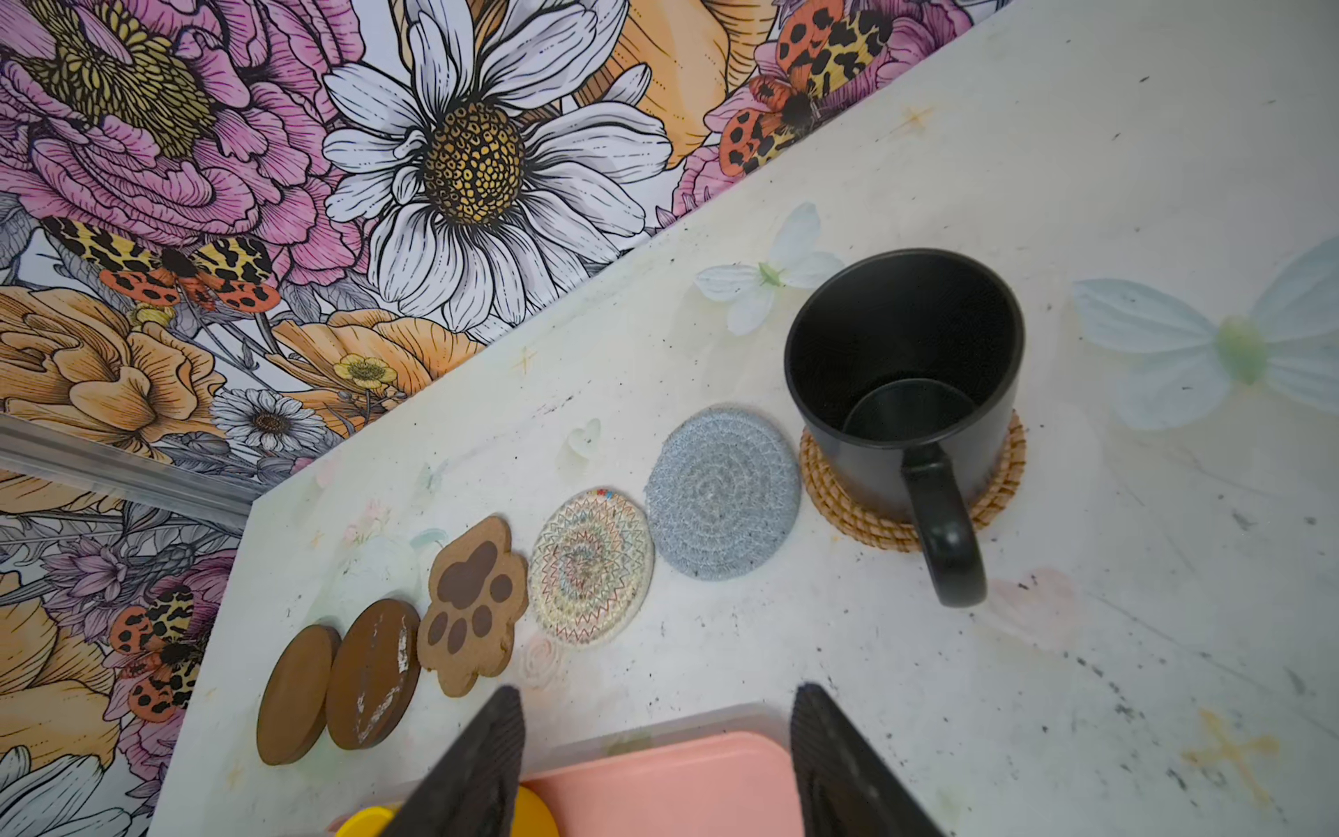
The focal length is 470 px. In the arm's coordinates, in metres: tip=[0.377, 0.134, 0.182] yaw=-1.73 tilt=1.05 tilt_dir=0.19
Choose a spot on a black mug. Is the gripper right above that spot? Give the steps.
Black mug: pixel (902, 377)
Going straight down, the gripper lands at: (834, 708)
Error right in the image: about 0.065 m
Error up in the image: about 0.147 m
Image right, in the arm's axes = (cos(yaw), sin(yaw)) = (cos(-1.73), sin(-1.73)) = (-0.159, -0.987)
Image up, in the arm's axes = (-sin(yaw), cos(yaw)) = (0.987, -0.159)
Move = error right * image right + error up * image up = 0.065 * (-0.159, -0.987) + 0.147 * (0.987, -0.159) = (0.135, -0.088) m
Goal = tip + move = (0.377, 0.134) + (0.135, -0.088) = (0.512, 0.046) m
Distance to move = sqrt(0.135^2 + (-0.088)^2) = 0.161 m
Lined up (within 0.02 m)? 0.161 >= 0.02, so no
